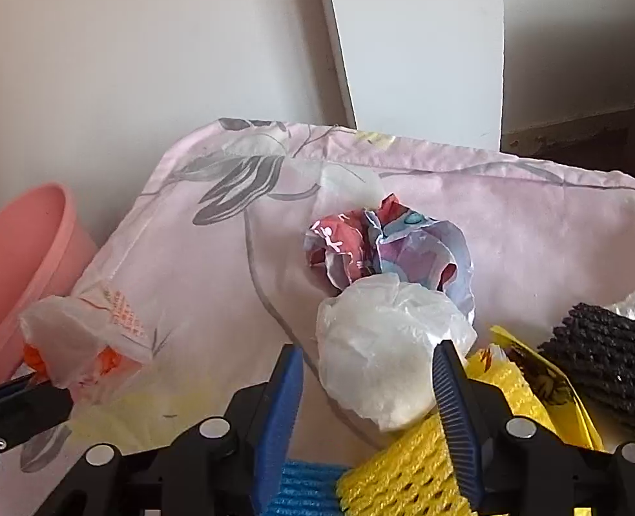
The camera sees the crumpled white bag seen at (385, 349) at a depth of 13.0 centimetres.
The camera's distance to the surface at (474, 454) comes out to 6.9 centimetres.
The distance between the lens and the surface at (177, 427) is 18.5 centimetres.
